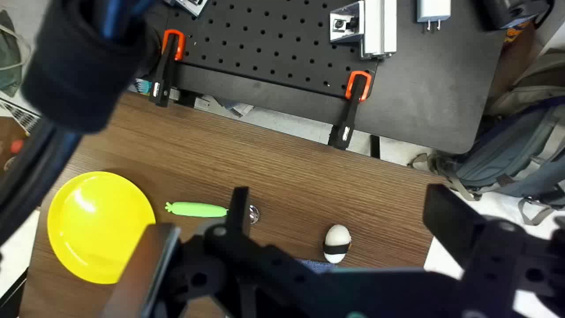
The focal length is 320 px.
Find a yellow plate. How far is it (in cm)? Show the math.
Position in the image: (100, 215)
Opposite edges: (66, 268), (124, 178)
Span in pixels = √((124 − 66)² + (268 − 178)²) = 107 px
Actual span ≈ 18.4 cm
Depth = focal length × actual span ÷ span in pixels = 320 × 18.4 ÷ 107 = 55.0 cm
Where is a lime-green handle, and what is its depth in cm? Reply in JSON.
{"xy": [187, 209], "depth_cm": 51.9}
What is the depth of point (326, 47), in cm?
44.1
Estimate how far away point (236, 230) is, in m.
0.115
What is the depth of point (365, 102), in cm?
45.6
